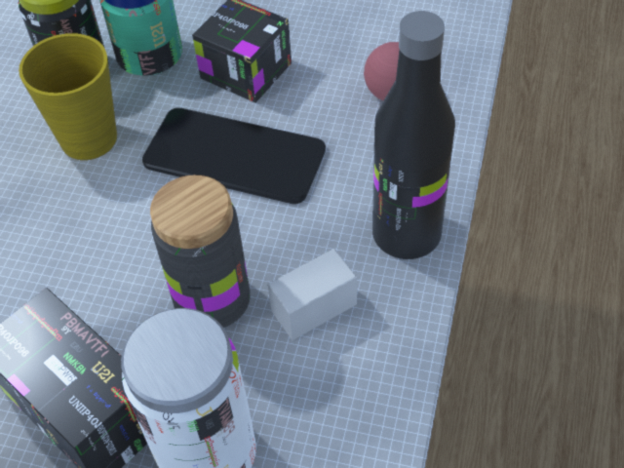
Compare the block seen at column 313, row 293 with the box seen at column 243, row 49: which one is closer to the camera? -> the block
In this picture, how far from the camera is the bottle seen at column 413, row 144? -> about 67.7 cm
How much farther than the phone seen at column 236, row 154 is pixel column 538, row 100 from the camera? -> about 108.1 cm
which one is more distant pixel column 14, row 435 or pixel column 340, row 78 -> pixel column 340, row 78
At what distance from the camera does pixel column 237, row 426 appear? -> about 61.6 cm
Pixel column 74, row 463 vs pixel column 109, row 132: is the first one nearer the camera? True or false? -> true
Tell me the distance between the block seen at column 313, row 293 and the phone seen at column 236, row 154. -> about 19.2 cm
